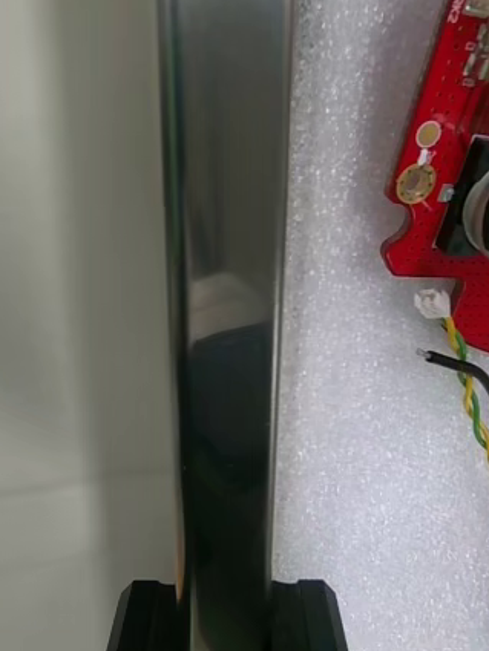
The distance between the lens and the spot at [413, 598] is 6.3 in.
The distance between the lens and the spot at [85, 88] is 3.3 in.
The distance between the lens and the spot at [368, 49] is 3.7 in.
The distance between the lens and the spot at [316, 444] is 5.0 in.
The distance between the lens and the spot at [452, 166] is 4.1 in.
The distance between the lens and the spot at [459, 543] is 6.1 in.
